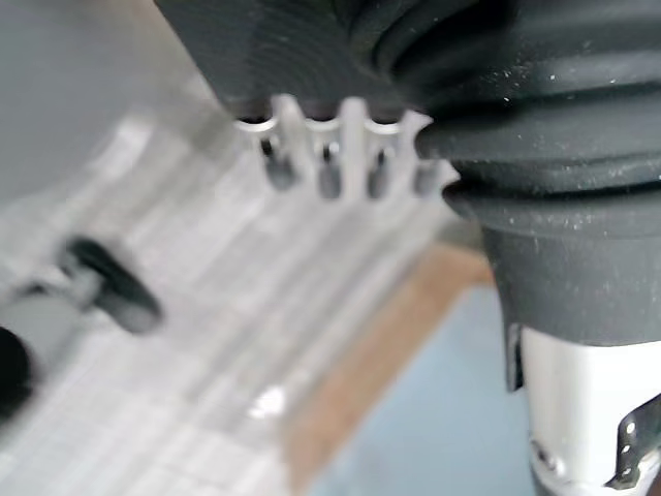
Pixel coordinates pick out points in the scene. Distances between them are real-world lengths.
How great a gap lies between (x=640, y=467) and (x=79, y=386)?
27.68 inches

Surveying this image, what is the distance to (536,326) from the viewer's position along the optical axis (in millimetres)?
74

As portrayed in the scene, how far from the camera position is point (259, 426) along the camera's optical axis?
65.4 cm

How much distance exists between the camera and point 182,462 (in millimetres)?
618

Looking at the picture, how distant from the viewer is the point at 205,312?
0.569 metres

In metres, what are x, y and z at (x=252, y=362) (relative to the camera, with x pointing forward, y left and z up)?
(0.618, 0.174, -0.207)

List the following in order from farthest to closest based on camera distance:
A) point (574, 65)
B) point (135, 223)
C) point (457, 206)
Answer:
point (135, 223)
point (457, 206)
point (574, 65)

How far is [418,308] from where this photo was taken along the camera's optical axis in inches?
22.32

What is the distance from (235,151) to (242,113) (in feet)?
1.507

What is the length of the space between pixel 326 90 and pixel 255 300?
54.1cm

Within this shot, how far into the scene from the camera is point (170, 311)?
549 mm

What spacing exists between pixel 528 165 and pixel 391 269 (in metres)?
0.616

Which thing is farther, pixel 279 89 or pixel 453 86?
pixel 279 89

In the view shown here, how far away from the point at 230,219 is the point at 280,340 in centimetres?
25.6

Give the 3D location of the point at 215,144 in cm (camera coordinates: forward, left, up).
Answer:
(51.0, 20.4, 18.5)

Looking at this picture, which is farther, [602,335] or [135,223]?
[135,223]

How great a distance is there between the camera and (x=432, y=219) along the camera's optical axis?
0.670 metres

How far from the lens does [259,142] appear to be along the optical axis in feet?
0.396

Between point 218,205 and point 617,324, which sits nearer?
point 617,324

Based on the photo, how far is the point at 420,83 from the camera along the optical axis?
6.5cm

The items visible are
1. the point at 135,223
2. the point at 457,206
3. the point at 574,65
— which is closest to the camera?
the point at 574,65

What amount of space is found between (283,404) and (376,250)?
379mm

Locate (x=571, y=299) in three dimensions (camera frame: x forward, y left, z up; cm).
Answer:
(6.2, -4.6, -0.8)
